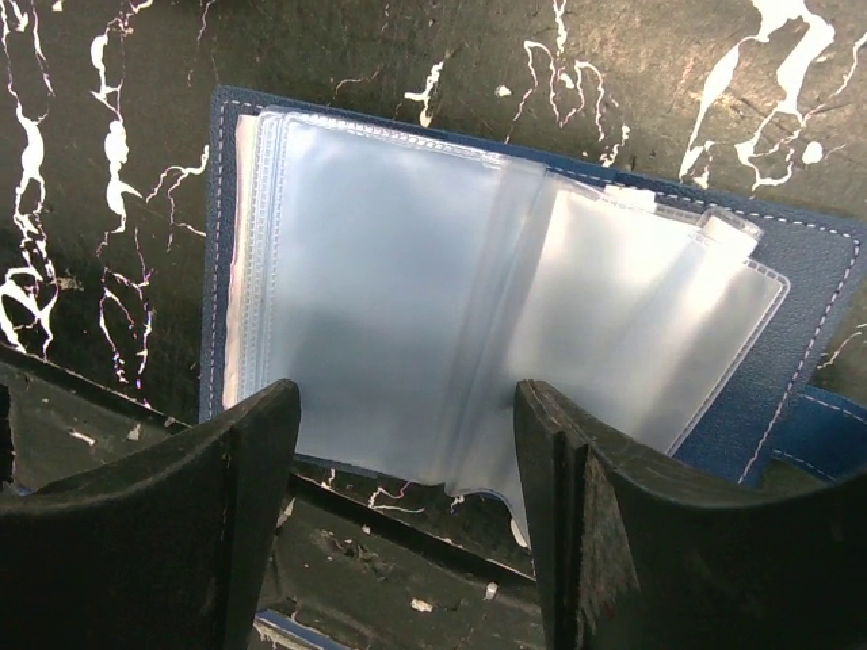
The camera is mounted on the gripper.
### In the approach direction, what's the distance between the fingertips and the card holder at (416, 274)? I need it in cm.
about 1.8cm

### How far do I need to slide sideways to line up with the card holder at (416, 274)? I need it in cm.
right by 0.4cm

